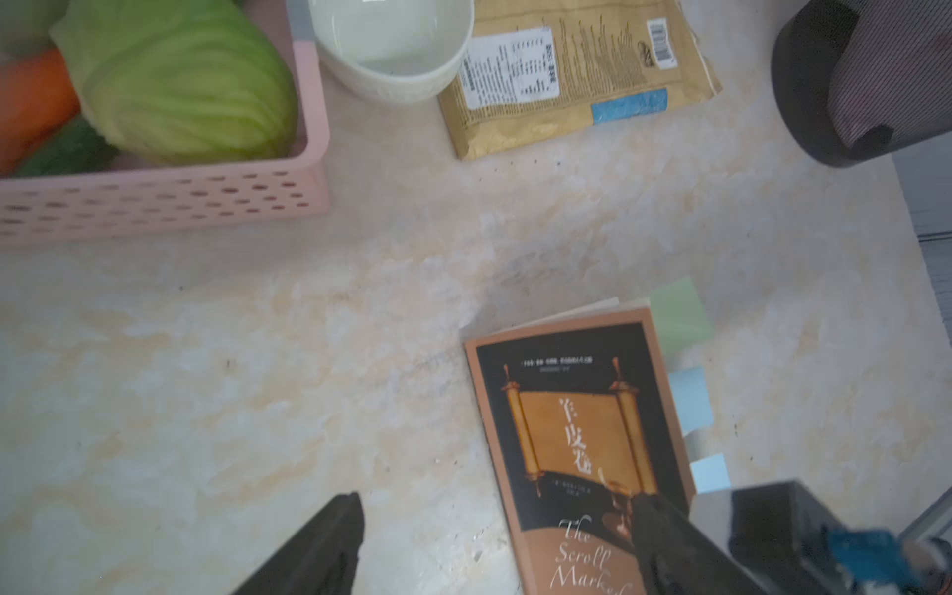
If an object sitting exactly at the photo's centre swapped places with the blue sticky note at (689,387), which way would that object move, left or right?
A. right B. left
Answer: A
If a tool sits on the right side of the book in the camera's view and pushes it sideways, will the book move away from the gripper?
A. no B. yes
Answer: A
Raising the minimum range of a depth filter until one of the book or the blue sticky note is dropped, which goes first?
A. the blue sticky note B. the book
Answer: B
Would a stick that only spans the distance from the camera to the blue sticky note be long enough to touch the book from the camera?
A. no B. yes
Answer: B
